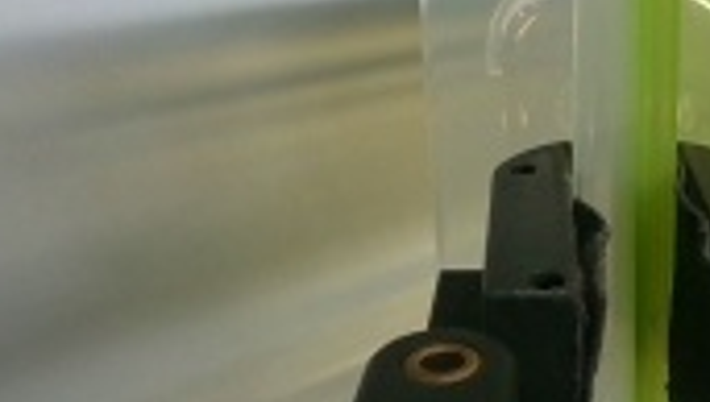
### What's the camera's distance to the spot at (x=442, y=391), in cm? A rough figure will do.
7 centimeters or so.

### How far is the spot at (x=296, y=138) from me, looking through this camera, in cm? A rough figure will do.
Roughly 21 centimeters from the viewpoint.

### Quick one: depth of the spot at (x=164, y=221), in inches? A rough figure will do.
Maybe 7 inches.

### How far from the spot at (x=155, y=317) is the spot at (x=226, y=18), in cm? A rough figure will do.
They're about 7 centimeters apart.

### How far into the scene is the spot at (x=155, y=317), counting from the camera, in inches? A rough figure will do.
It's roughly 7 inches from the lens.

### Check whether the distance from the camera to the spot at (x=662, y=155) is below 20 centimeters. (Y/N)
Y

